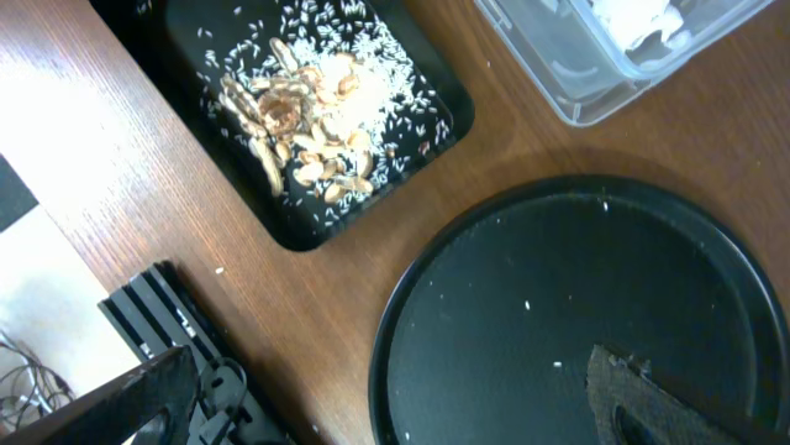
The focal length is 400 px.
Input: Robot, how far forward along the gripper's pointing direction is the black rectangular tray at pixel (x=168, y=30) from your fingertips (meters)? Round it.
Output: 0.31 metres.
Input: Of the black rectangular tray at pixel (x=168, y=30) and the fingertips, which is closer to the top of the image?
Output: The black rectangular tray at pixel (x=168, y=30).
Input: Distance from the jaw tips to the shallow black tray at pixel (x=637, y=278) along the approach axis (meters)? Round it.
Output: 0.23 metres.
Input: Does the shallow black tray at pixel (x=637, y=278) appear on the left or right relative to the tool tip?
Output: Right.
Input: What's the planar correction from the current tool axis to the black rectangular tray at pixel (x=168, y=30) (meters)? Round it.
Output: 0.20 metres to the left, 0.07 metres up.
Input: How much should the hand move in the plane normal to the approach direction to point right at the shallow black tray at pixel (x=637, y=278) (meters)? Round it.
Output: 0.22 metres to the right, 0.13 metres down.
